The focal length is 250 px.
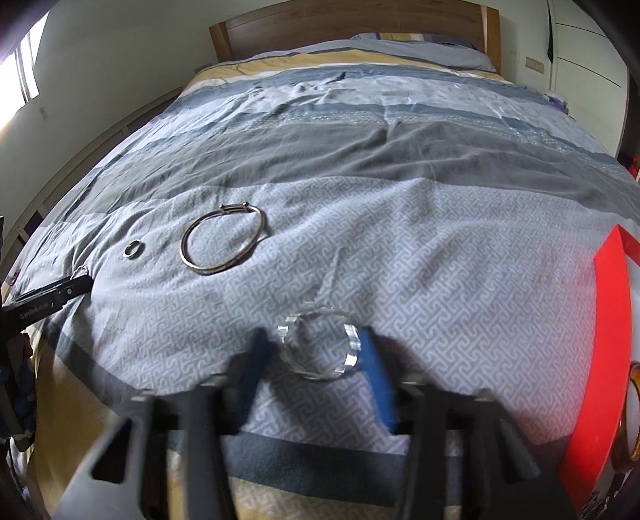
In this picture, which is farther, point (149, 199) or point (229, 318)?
point (149, 199)

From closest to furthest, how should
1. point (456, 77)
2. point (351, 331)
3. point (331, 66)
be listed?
1. point (351, 331)
2. point (456, 77)
3. point (331, 66)

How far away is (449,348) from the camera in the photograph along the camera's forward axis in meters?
0.098

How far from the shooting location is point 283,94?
1.580ft

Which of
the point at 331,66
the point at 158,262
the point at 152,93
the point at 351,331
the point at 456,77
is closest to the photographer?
the point at 351,331

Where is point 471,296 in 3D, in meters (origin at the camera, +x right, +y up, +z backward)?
(0.080, -0.018, -0.112)

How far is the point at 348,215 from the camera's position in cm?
16.4

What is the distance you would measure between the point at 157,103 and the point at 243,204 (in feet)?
6.341

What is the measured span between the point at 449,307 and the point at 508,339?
3.7 centimetres

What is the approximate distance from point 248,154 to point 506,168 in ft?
0.910

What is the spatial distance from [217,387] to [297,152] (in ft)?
0.740

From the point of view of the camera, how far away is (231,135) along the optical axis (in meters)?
0.317

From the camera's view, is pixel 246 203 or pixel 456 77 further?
pixel 456 77

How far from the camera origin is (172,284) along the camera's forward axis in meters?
0.147

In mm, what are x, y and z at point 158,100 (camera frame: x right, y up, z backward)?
(-1188, 1211, -1268)

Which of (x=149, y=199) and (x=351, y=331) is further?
(x=149, y=199)

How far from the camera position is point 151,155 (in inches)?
14.59

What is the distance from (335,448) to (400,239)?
11.8 cm

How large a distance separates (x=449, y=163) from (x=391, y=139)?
7.4 centimetres

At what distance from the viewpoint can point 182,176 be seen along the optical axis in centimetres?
25.5

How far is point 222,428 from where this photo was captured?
58mm

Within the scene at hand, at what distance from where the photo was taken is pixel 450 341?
0.328 ft

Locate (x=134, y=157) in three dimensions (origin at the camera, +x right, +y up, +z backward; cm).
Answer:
(-41.2, 23.4, -40.6)
